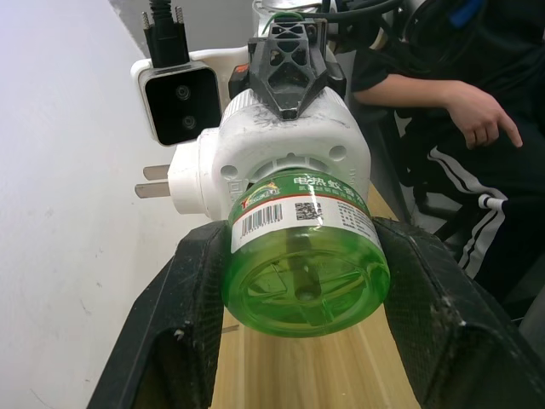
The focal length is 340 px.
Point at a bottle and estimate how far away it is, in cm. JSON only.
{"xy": [307, 274], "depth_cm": 8.0}
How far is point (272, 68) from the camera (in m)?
0.120
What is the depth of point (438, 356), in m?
0.061
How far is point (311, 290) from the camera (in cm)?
8.3
